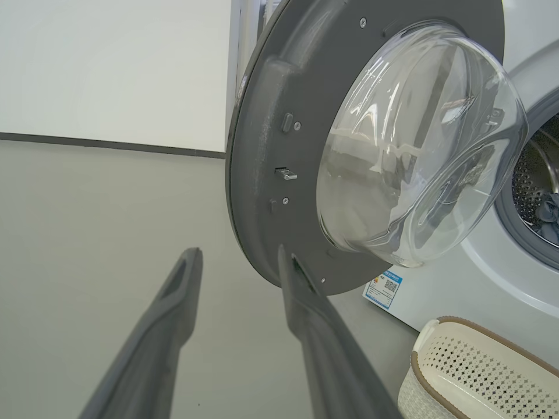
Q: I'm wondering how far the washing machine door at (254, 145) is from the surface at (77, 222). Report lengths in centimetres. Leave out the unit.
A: 85.4
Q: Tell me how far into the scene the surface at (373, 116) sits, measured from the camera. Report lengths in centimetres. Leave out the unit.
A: 27.1
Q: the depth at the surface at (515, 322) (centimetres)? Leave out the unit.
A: 55.2
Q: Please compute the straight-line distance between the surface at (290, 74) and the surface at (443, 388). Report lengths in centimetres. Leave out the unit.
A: 67.3
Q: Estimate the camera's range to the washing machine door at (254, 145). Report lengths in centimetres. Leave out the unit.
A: 23.8
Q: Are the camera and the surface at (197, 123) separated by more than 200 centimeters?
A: No
